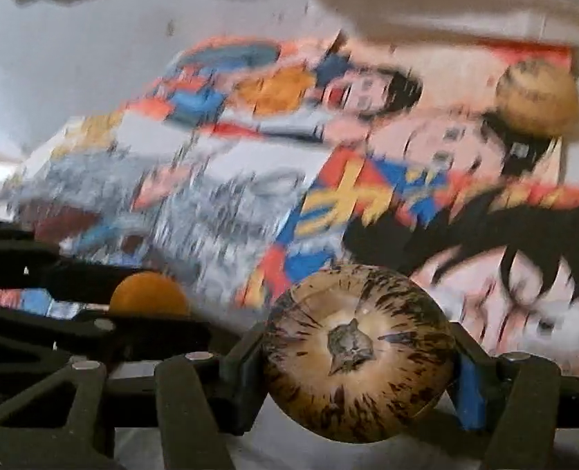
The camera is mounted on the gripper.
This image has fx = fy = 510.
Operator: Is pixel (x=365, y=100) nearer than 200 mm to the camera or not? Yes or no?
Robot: no
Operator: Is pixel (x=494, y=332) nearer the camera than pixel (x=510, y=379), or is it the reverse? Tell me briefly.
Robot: Should be pixel (x=510, y=379).
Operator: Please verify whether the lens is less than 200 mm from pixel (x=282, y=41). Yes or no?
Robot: no
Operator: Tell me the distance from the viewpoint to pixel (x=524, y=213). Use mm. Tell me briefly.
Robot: The camera is 255 mm from pixel (x=524, y=213).
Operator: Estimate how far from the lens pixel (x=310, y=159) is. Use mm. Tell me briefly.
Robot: 332 mm.
